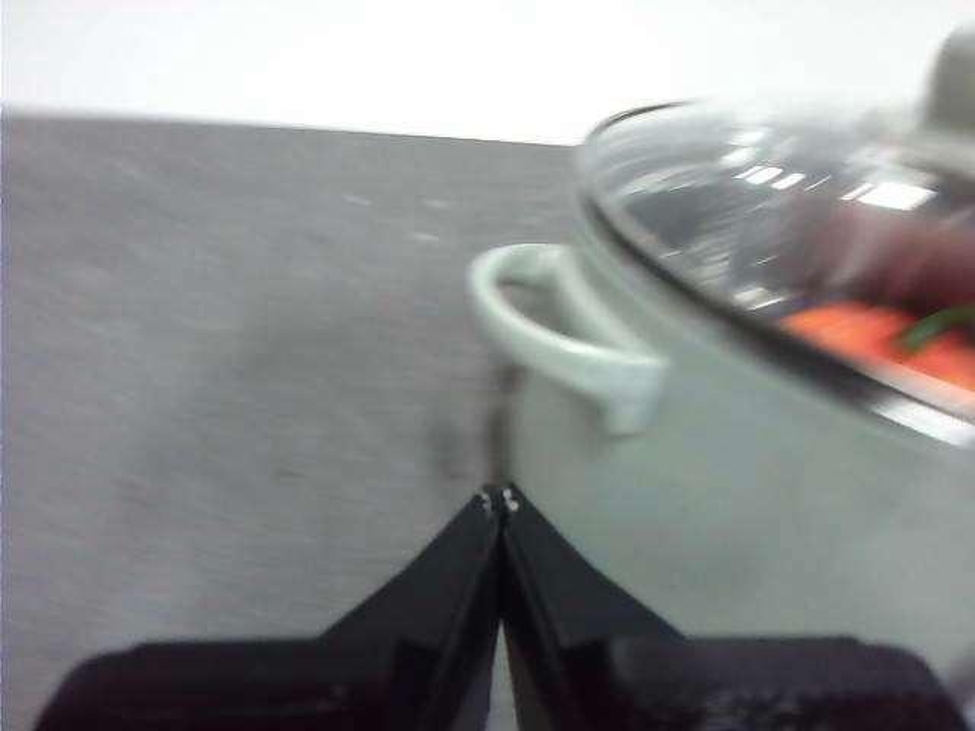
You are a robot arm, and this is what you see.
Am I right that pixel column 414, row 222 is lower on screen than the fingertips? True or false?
false

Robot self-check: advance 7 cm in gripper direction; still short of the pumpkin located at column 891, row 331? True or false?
true

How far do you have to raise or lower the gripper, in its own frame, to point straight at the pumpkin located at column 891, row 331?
2.2 cm down

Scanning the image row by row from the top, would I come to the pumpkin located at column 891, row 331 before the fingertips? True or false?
true

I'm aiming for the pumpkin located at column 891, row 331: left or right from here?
right

